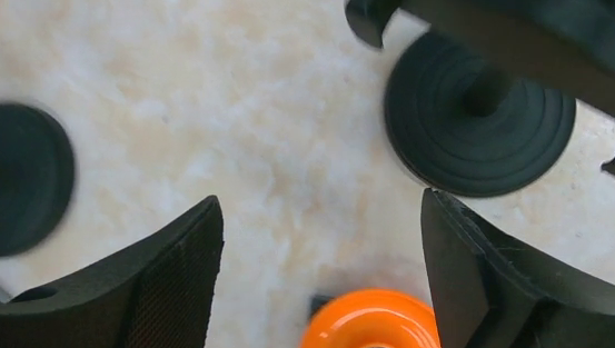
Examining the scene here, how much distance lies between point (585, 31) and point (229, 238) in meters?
0.265

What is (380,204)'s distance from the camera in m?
0.302

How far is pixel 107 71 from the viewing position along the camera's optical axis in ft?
1.143

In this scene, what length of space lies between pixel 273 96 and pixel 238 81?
0.088 ft

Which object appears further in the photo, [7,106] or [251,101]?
[7,106]

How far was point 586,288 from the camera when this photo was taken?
76 millimetres

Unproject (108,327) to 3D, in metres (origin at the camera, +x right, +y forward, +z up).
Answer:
(-0.027, 0.068, -0.021)

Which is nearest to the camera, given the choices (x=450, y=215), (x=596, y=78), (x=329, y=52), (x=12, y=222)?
(x=596, y=78)

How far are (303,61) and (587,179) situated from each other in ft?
0.626

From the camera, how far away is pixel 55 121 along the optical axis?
0.353 m

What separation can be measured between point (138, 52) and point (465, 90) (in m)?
0.227

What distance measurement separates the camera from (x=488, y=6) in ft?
0.308

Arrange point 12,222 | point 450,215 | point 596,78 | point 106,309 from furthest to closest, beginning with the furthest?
point 12,222, point 450,215, point 596,78, point 106,309

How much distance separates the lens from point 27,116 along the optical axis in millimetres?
343

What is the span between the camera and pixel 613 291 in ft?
0.246

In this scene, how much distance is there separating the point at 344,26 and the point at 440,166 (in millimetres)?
113

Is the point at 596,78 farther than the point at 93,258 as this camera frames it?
No

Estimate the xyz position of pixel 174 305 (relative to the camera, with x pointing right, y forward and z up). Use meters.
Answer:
(-0.026, 0.098, -0.026)

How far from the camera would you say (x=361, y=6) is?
0.338 ft

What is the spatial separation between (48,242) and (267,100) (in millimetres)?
186

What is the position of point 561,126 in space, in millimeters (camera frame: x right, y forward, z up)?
(147, 270, 28)

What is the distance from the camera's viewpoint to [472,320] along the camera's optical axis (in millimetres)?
104

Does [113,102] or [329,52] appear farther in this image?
[113,102]
